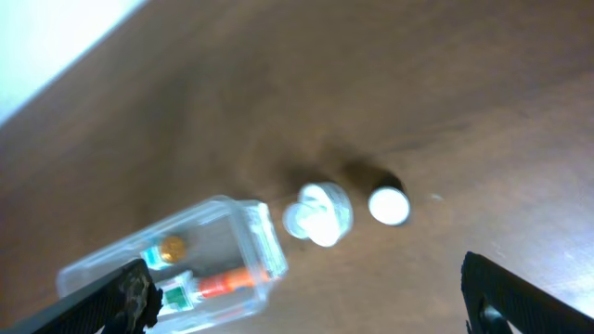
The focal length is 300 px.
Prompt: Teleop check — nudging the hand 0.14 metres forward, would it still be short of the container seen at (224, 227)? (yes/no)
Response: Yes.

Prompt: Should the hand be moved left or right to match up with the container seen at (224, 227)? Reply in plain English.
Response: Horizontally, the container seen at (224, 227) is offset from the gripper to the left.

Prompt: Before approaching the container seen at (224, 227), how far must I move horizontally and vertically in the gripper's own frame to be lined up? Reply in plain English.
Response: The alignment correction needed for the container seen at (224, 227) in the gripper's frame is 0.106 metres to the left and 0.196 metres down.

